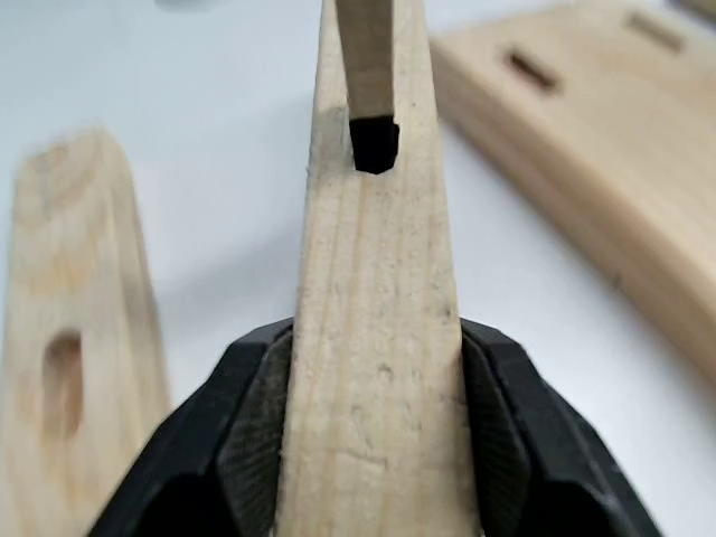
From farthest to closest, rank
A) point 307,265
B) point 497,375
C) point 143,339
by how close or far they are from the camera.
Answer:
point 143,339 > point 307,265 > point 497,375

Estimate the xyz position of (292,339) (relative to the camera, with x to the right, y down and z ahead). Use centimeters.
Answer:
(-1.8, 1.1, 8.1)

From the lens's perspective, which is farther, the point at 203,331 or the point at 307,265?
the point at 203,331

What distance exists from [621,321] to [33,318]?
0.209 m

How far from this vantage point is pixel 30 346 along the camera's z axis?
111mm

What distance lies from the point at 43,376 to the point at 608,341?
18.9 centimetres

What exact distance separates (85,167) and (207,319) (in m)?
0.101

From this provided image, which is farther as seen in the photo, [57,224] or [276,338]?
[57,224]

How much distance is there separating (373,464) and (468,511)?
0.020 meters

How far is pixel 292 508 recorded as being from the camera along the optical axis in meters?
0.067

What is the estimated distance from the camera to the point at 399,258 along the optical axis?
0.280 ft

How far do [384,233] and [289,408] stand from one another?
4.8cm

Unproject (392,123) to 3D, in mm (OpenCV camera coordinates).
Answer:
(6, -43, 86)

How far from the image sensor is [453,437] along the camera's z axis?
0.230 ft

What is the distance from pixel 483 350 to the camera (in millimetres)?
71

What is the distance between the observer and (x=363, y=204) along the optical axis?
92 mm

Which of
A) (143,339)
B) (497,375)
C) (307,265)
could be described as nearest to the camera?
(497,375)

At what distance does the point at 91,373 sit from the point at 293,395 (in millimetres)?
79

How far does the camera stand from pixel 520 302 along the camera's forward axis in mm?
128

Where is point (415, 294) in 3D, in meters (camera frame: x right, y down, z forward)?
(0.012, 0.000, 0.082)

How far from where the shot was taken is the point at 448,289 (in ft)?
0.268

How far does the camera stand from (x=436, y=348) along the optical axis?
3.03 inches

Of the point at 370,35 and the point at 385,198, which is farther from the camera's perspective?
the point at 385,198
